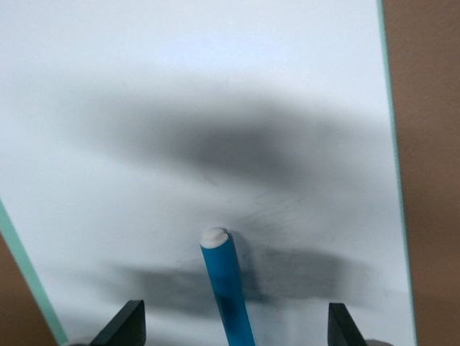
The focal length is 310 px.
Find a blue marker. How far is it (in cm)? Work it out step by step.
Location: (230, 304)
Edge pixels: (219, 311), (245, 304)
Apparent size = √((245 − 219)² + (311 − 304)²) = 27 px
Actual size ≈ 1.5 cm
Depth = focal length × actual size / apparent size = 310 × 1.5 / 27 = 17.2 cm
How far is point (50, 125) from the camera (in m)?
0.16
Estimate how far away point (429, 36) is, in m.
0.15
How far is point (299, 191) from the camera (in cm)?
16.9
